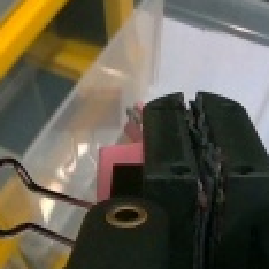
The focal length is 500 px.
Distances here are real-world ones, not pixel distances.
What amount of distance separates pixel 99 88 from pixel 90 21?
8.2cm

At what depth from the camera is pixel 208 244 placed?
83 millimetres

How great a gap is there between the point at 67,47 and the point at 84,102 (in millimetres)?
111

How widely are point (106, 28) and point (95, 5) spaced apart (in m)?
0.02

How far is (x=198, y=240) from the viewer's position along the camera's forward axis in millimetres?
82

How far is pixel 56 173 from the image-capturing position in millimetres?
199

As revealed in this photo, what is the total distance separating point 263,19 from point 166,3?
4.8 cm

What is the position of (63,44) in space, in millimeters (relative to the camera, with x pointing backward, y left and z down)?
(-304, 43, -55)

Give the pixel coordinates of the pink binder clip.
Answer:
(109,157)

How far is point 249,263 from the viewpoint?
0.08 m

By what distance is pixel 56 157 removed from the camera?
0.20m

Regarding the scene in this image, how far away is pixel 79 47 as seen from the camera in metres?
0.30

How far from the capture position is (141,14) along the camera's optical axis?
22.3 centimetres

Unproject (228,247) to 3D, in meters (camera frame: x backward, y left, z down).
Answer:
(-0.081, -0.015, 0.018)

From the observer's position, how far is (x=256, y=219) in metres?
0.08
